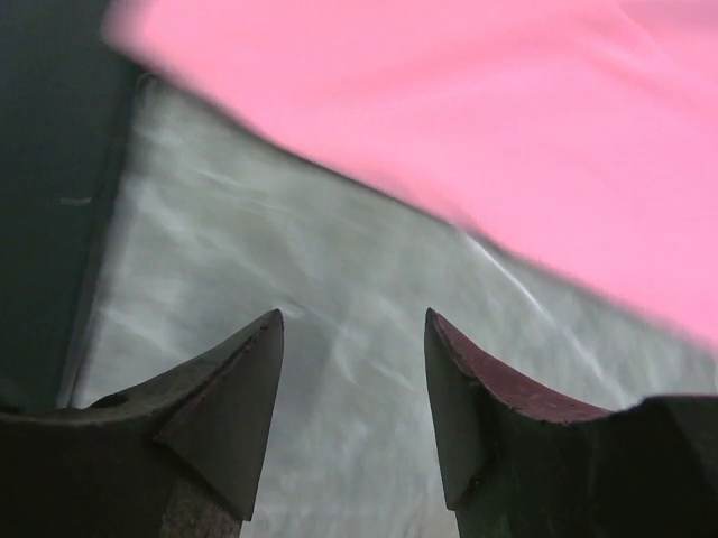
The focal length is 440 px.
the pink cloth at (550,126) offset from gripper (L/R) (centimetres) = right: 8.9
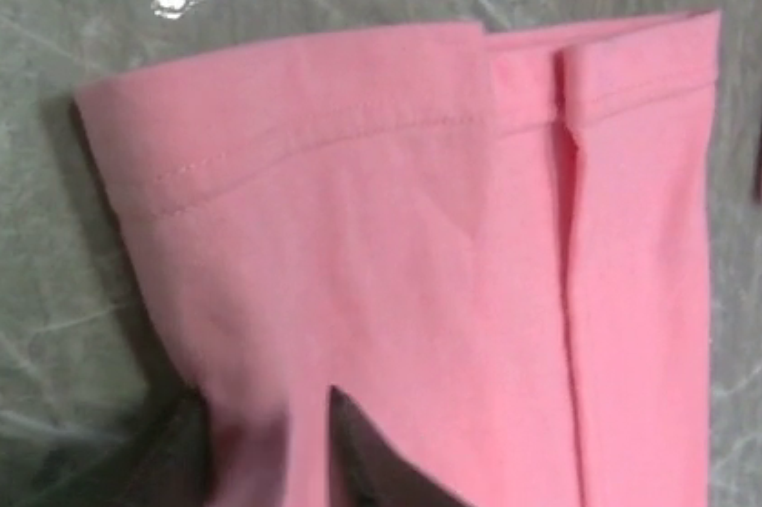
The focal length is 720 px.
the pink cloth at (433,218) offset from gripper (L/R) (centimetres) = right: 4.2
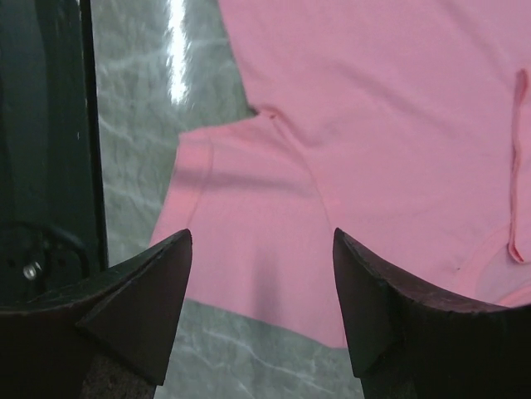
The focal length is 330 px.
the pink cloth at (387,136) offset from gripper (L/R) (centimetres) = right: 10.1
